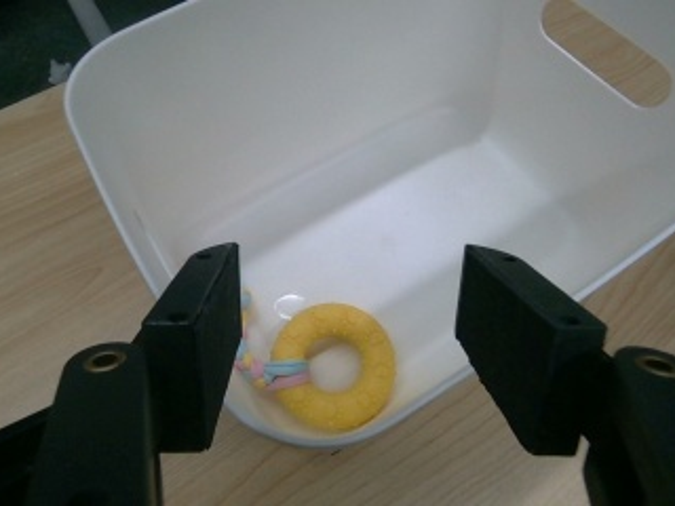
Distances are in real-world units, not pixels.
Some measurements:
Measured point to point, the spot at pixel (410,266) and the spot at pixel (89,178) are 9.3 inches apart.
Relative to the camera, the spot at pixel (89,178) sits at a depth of 12.6 inches.
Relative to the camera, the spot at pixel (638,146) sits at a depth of 10.4 inches.
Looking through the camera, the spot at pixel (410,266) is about 11.9 inches away.
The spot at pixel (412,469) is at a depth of 9.9 inches.
